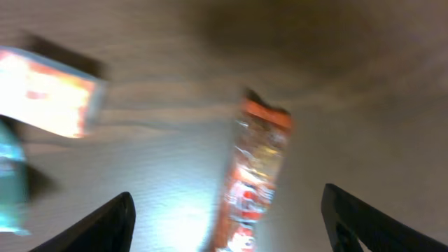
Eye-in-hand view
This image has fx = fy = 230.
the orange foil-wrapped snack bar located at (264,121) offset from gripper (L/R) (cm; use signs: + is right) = +4.1
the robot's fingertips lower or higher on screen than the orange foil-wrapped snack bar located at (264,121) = lower
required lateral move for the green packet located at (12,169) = left
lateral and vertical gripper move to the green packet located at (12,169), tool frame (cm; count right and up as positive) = (-18.7, -4.8)
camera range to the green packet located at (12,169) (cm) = 20.1
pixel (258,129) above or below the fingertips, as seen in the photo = above
